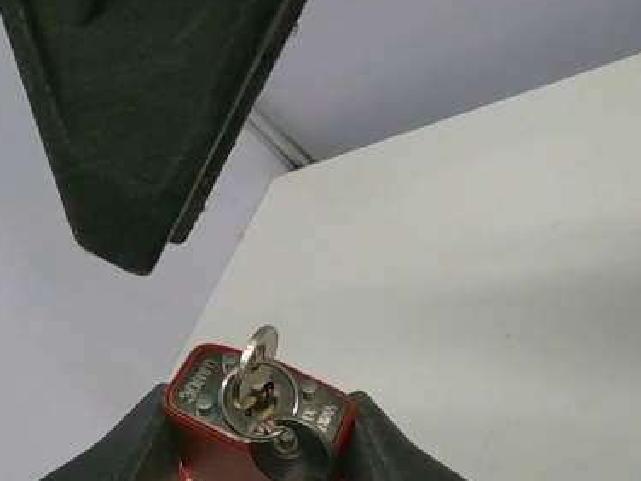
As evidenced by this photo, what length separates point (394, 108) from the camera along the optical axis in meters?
0.804

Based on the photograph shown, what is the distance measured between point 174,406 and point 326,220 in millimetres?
628

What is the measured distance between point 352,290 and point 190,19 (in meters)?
0.541

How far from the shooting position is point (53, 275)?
0.700 m

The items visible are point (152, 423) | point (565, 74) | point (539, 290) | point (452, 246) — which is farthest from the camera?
point (565, 74)

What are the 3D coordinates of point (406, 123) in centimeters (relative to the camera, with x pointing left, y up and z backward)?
(-10.1, 13.7, -81.8)

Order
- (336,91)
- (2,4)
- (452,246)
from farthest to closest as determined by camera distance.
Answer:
(336,91) → (452,246) → (2,4)

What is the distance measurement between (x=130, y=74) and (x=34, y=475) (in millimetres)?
679

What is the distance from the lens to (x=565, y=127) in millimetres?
566

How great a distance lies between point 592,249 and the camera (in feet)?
1.519

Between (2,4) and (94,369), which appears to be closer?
(2,4)

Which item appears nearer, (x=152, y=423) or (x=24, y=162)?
(x=152, y=423)

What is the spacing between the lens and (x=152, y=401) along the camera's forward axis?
0.420ft

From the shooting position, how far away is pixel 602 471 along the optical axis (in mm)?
355

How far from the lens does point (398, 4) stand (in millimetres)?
690

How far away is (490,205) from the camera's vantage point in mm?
568

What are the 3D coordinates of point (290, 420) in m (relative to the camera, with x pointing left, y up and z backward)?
(0.005, -0.031, -0.112)

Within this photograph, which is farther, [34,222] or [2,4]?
[34,222]

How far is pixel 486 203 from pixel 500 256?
0.067 metres

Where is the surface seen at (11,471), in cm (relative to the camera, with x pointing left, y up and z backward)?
(31.8, -23.6, -63.8)

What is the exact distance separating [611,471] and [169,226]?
33.7 centimetres

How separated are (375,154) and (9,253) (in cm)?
41.0

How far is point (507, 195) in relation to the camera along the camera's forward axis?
1.839 ft
